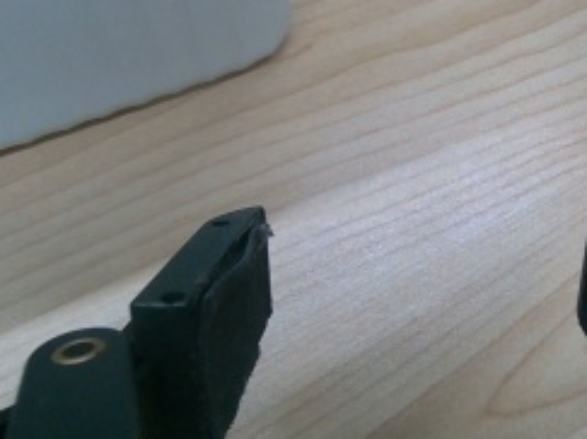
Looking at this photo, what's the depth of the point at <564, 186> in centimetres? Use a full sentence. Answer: Along the camera's viewing axis, the point at <564, 186> is 14.6cm out.
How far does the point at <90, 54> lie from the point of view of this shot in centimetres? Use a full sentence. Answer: From the viewpoint of this photo, the point at <90, 54> is 14.8cm away.
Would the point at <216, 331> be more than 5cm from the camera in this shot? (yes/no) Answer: yes
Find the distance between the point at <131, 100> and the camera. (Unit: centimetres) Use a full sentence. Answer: The camera is separated from the point at <131, 100> by 16.6cm.
